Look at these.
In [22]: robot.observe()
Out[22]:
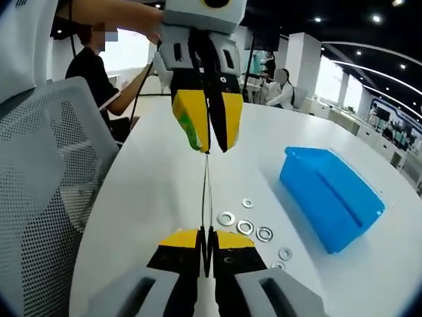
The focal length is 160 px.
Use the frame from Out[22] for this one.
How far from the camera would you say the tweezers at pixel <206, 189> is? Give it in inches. Its depth is about 8 in.
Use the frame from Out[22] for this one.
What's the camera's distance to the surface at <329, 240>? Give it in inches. It's roughly 5 in from the lens.
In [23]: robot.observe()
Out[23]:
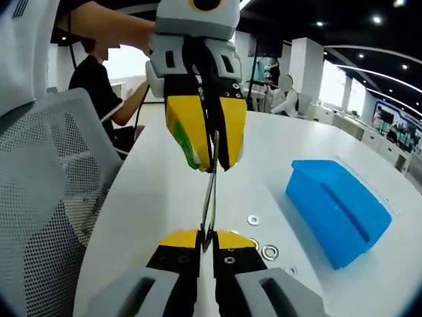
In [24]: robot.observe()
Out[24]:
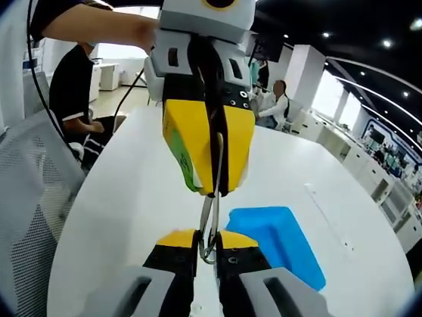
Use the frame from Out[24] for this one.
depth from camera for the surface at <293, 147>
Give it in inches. Around 28 in.
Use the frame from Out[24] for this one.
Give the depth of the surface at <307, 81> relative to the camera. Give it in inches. It's roughly 131 in from the lens.
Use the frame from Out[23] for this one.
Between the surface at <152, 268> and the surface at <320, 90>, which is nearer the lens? the surface at <152, 268>
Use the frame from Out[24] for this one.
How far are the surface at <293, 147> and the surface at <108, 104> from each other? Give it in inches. ~124 in
